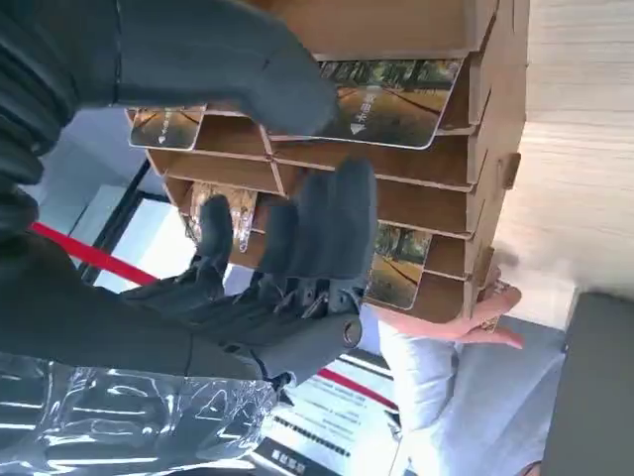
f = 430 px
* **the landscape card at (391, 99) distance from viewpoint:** 15cm
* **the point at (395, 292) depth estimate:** 21cm
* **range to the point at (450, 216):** 19cm
